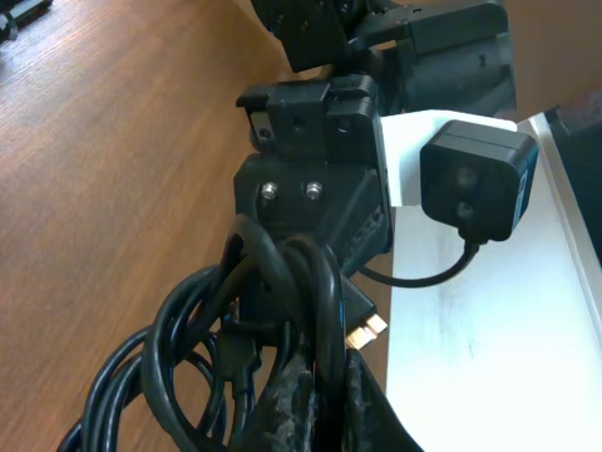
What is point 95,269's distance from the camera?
455 mm

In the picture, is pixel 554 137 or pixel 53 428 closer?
pixel 53 428

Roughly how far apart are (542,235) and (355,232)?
673 mm

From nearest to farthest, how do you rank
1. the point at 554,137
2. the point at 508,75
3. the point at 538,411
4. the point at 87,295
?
the point at 508,75 → the point at 87,295 → the point at 538,411 → the point at 554,137

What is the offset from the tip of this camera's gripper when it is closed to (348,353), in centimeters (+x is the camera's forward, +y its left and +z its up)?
(-0.8, -0.2, 0.7)

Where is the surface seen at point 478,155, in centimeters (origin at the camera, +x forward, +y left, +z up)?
(16.1, -7.3, 2.9)

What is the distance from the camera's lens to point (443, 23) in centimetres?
20.7

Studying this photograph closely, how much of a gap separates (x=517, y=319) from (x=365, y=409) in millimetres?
689

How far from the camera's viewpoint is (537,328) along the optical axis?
0.61m

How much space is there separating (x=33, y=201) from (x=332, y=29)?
1.228 ft

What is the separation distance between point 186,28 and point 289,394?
0.76 m

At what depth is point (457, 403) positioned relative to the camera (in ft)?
2.09

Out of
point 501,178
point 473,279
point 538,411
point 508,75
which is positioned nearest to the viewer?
point 501,178

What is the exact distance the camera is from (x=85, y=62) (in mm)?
541

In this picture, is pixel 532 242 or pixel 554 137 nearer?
pixel 532 242

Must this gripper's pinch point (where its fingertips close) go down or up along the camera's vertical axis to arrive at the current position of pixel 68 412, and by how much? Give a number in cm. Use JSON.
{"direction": "down", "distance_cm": 13.7}

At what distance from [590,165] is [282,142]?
40.63 inches

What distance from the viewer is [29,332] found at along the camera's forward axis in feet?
1.29

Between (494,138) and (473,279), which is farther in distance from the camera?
(473,279)

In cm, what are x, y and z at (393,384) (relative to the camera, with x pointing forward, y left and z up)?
(74.5, -17.3, -29.5)

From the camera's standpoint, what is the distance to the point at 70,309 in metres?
0.42

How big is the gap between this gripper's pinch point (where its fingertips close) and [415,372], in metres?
0.70

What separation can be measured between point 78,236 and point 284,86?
0.36 metres

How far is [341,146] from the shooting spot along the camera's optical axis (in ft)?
0.57

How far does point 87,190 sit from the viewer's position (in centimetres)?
48.1

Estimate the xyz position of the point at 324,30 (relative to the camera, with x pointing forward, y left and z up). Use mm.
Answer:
(212, -13, 102)

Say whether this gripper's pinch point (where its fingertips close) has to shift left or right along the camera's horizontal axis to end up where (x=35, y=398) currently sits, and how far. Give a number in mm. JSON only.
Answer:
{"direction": "left", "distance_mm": 241}
